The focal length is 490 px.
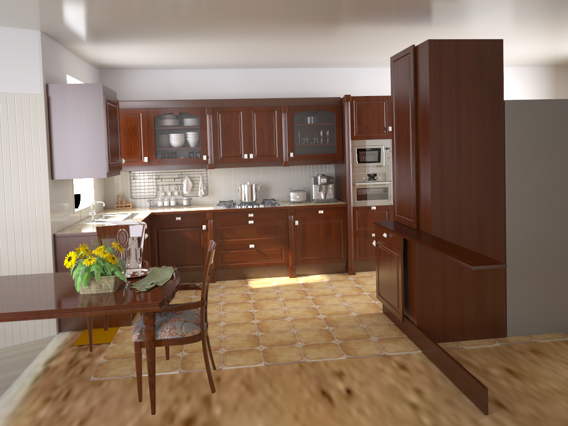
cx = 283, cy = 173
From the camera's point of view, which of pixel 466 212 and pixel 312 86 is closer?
pixel 466 212

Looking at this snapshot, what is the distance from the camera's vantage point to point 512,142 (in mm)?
3576

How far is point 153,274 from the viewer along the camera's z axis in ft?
8.83

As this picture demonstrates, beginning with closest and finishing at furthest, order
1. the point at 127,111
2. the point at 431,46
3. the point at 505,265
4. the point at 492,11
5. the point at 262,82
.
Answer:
the point at 505,265 → the point at 431,46 → the point at 492,11 → the point at 127,111 → the point at 262,82

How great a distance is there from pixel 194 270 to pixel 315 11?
3151 millimetres

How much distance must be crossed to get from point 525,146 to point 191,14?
2.62 meters

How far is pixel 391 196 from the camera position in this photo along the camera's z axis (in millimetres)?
5675

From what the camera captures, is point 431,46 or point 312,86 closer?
point 431,46

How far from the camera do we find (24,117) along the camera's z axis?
3821mm

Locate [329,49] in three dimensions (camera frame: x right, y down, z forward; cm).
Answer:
(46, -126, 495)

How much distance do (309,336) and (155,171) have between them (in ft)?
9.95

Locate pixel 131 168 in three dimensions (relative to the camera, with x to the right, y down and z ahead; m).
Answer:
(-1.69, -0.06, 5.41)

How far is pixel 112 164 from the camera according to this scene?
4.26 meters

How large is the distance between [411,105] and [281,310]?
6.95 ft

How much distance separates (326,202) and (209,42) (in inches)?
89.4

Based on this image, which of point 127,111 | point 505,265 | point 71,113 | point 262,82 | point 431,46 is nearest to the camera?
point 505,265

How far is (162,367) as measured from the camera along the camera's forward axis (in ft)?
10.8

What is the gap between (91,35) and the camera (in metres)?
4.10

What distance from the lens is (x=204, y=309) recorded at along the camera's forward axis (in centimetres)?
254

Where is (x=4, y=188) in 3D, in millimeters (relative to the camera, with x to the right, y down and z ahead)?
(-2133, 111, 3738)

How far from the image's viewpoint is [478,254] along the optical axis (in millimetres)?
2848

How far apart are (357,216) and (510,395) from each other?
2.96 m
